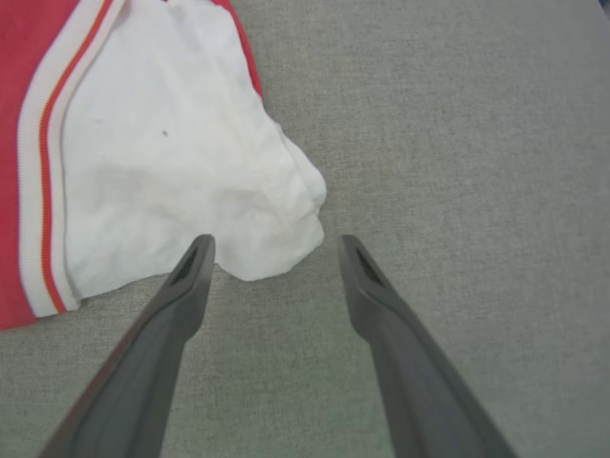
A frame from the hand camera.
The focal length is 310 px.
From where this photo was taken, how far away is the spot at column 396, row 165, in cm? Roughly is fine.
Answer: About 16 cm.
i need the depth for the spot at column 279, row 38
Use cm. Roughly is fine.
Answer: About 17 cm.
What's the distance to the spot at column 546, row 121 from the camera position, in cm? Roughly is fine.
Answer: About 18 cm.
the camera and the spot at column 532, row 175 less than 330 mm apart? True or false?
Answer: True.
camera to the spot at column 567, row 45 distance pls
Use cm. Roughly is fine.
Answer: About 20 cm.
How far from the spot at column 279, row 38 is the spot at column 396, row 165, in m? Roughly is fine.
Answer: About 0.09 m.
